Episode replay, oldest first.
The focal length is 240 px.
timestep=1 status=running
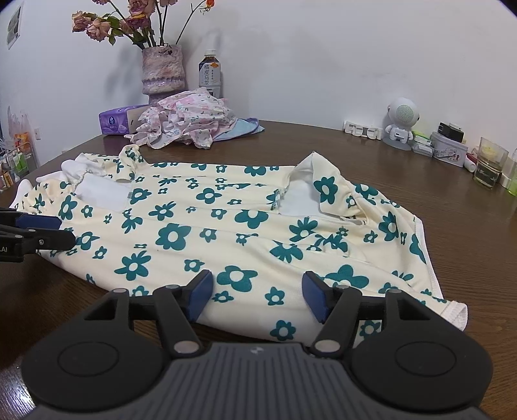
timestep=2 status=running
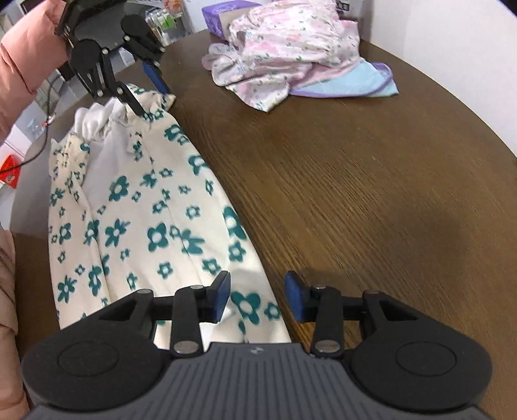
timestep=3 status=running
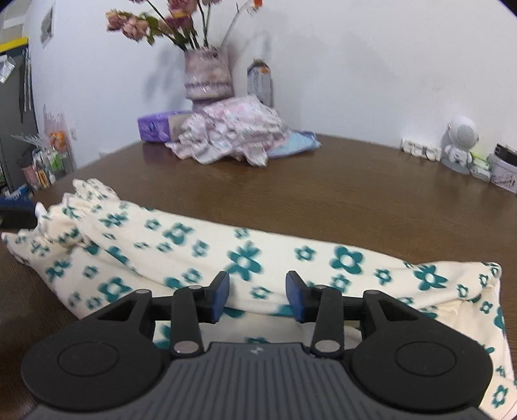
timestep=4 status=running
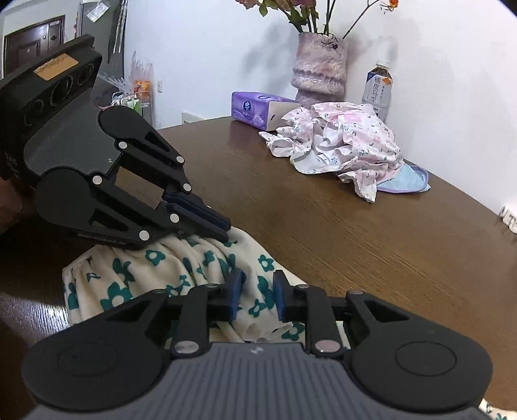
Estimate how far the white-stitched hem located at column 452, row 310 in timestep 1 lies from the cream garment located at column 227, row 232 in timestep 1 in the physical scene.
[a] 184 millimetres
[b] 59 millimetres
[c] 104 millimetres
a
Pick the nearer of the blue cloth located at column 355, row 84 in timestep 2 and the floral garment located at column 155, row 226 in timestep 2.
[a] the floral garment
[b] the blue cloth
a
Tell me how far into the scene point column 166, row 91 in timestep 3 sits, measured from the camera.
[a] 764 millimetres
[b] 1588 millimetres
a
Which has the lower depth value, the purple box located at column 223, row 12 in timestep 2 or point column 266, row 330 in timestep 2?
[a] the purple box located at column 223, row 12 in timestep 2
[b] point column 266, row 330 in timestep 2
b
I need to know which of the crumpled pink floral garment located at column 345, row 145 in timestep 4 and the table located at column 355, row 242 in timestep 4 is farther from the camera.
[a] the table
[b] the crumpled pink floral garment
b
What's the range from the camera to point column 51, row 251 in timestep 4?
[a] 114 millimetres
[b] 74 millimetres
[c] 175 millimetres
c
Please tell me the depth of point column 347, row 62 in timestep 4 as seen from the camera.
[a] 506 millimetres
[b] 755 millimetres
a
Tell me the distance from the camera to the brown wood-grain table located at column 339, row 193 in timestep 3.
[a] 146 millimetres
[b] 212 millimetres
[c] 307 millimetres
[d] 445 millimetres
c
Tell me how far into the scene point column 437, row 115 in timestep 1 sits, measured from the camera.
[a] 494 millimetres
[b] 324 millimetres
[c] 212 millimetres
a
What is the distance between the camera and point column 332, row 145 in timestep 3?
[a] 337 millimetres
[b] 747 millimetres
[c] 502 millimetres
c
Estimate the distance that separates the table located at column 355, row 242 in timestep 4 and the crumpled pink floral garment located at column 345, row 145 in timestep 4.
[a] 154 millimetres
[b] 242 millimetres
a
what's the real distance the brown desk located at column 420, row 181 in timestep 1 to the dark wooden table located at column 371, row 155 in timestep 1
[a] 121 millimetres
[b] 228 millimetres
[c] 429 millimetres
a
